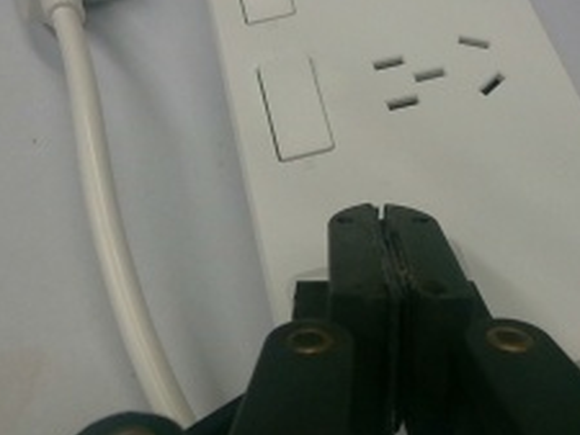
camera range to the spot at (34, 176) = 16.9 cm
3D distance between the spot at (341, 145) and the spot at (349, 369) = 7.6 cm
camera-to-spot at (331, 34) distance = 14.9 cm
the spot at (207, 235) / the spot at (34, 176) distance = 5.7 cm
